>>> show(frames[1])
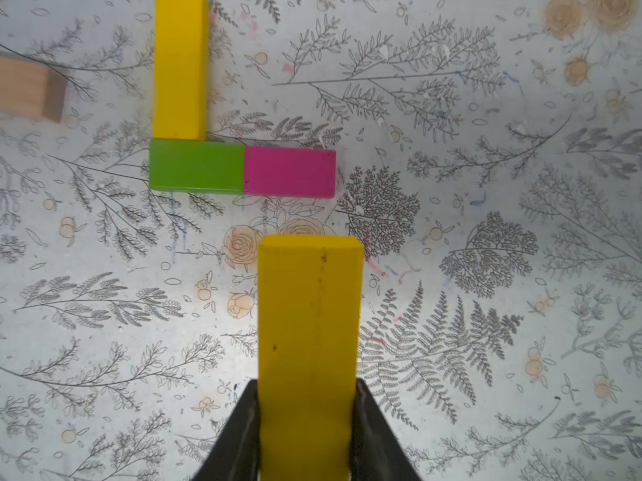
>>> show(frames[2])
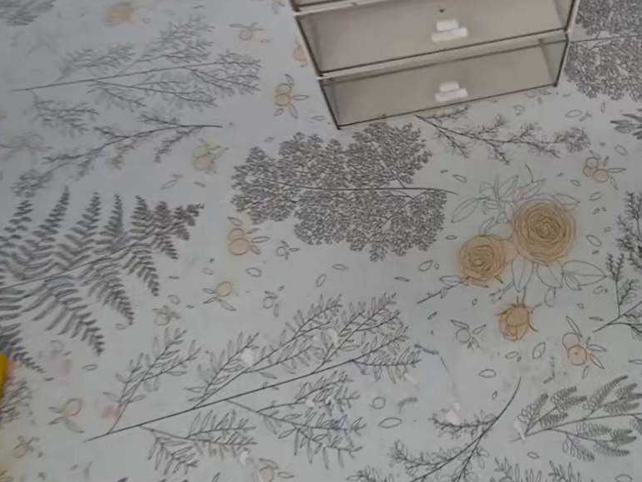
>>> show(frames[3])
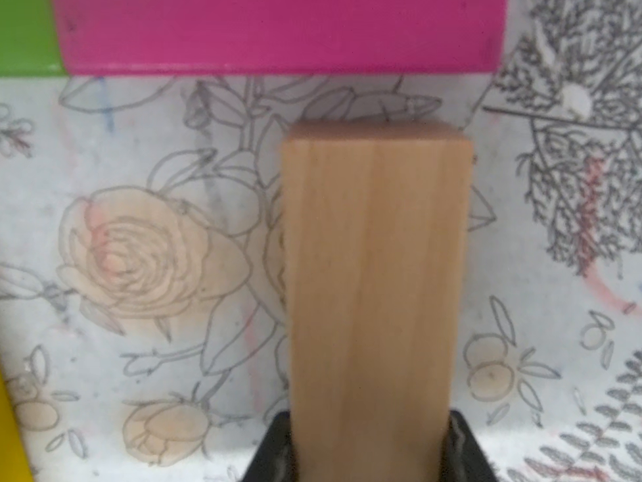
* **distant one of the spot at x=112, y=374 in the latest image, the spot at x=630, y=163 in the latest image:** The spot at x=112, y=374 in the latest image
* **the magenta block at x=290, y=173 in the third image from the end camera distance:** 17.5 cm
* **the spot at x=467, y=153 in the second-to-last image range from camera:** 34.8 cm
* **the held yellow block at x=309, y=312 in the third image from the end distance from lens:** 7.5 cm
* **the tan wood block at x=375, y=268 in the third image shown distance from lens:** 7.4 cm
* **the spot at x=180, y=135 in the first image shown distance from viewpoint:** 16.7 cm
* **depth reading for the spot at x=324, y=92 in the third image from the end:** 19.2 cm
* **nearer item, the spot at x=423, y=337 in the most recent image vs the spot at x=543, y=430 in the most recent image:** The spot at x=423, y=337 in the most recent image
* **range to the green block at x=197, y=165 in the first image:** 16.8 cm
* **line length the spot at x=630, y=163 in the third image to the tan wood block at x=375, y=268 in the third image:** 5.5 cm
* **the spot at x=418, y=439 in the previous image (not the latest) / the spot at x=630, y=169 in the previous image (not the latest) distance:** 19.9 cm
